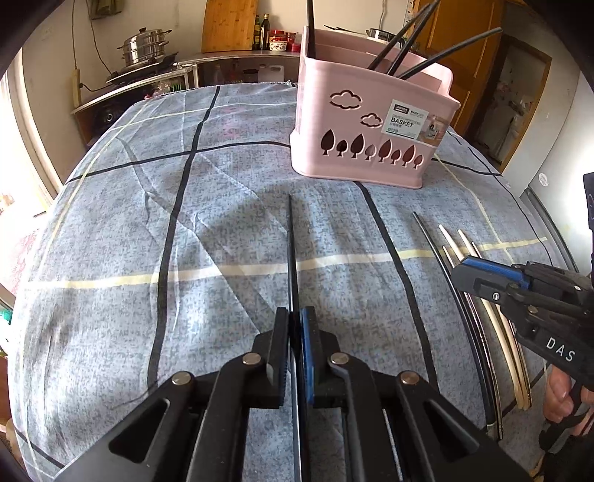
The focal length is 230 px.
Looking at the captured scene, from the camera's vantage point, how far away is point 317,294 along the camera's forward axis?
137mm

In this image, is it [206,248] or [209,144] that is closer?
[206,248]

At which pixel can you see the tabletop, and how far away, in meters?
(111,230), 0.148 meters

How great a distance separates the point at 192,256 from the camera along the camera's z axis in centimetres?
14.2

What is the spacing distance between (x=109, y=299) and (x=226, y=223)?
4.09 inches

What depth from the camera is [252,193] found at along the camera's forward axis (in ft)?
0.588

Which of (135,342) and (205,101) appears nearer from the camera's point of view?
(135,342)

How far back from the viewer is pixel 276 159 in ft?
0.701

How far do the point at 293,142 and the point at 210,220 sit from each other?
129 mm

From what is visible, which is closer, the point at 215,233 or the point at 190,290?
the point at 190,290

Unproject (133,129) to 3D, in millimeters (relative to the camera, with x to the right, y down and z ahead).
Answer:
(-256, -200, 257)

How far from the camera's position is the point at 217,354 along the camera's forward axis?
0.110 m

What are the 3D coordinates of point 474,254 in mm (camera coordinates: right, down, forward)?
(172, 0, 167)

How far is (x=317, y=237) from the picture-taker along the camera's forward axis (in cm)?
16.1

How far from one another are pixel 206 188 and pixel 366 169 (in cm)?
15.0

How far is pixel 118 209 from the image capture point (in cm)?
16.1

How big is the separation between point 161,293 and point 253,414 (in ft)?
0.295

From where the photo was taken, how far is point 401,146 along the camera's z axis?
7.09 inches
